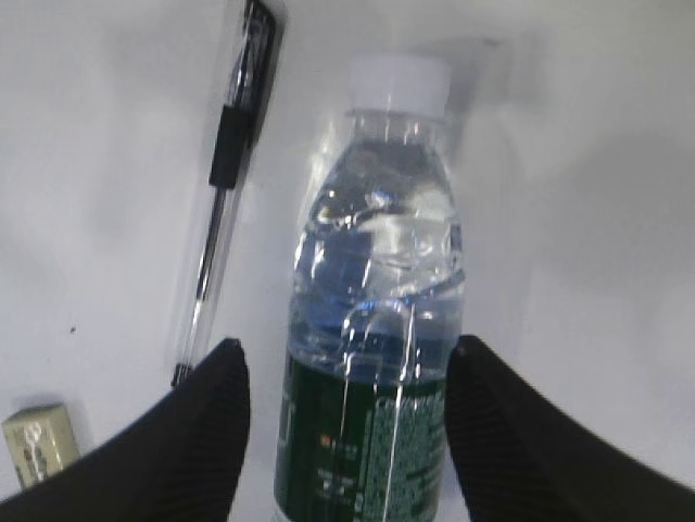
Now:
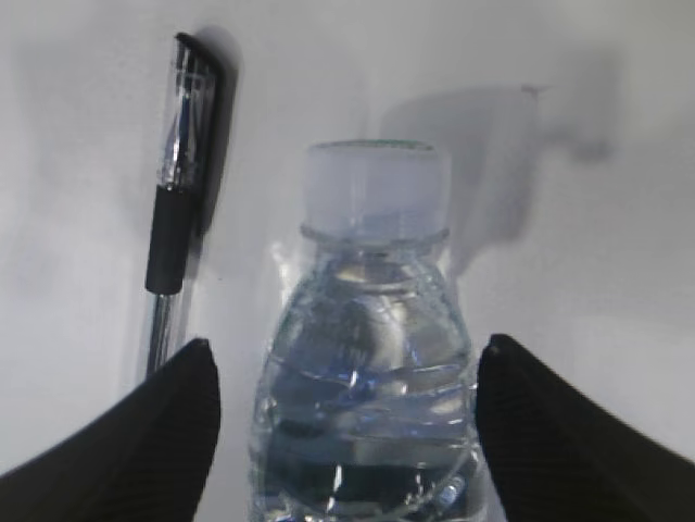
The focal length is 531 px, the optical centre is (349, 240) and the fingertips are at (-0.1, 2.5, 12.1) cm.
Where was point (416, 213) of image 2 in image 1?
[427, 98]
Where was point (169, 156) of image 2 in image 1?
[234, 81]
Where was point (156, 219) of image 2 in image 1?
[221, 130]
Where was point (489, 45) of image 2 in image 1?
out of view
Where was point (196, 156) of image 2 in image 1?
[252, 84]
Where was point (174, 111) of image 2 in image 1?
[240, 48]
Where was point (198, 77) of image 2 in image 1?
[258, 24]
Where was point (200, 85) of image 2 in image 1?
[259, 31]
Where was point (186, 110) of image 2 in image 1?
[248, 48]
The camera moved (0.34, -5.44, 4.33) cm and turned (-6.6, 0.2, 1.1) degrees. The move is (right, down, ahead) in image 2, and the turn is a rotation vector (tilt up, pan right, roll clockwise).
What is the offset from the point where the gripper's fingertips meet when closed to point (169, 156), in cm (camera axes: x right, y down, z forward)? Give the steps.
Same point in image 1: (234, 81)
Lens distortion: small
Without the rotation = (234, 81) rotated by (6.6, -0.2, -1.1) degrees = (223, 14)
Disparity in y = 14 - 156 = -142 px
Pixels from centre = 14 - 240 = -226 px
Depth = (focal length * move down - pixels from centre * move ahead) / disparity = (531 * (-5.44) - (-226) * 4.33) / (-142) = (-2888.64 - (-978.58)) / (-142) = -1910.06 / (-142) = 13.5 cm
Right of the camera = (x - centre x) * depth / focal length = (169 - 349) * 13.5 / 531 = -4.6 cm
Down from the camera = (y - centre y) * depth / focal length = (156 - 240) * 13.5 / 531 = -2.1 cm
Offset = (right, down, depth) - fingertips = (-4.6, -2.1, 13.5) - (-0.1, 2.5, 12.1) = (-4.5, -4.6, 1.4) cm
Is that point where the fingertips would close? no
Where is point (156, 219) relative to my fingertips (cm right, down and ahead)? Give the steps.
Same point in image 1: (221, 130)
Lens distortion: small
Without the rotation = (221, 130) rotated by (6.6, -0.2, -1.1) degrees = (212, 67)
Disparity in y = 67 - 219 = -152 px
Pixels from centre = 67 - 240 = -173 px
Depth = (focal length * move down - pixels from centre * move ahead) / disparity = (531 * (-5.44) - (-173) * 4.33) / (-152) = (-2888.64 - (-749.09)) / (-152) = -2139.55 / (-152) = 14.1 cm
Right of the camera = (x - centre x) * depth / focal length = (156 - 349) * 14.1 / 531 = -5.1 cm
Down from the camera = (y - centre y) * depth / focal length = (219 - 240) * 14.1 / 531 = -0.6 cm
Offset = (right, down, depth) - fingertips = (-5.1, -0.6, 14.1) - (-0.1, 2.5, 12.1) = (-5.0, -3.1, 2.0) cm
Is that point where the fingertips would close? no
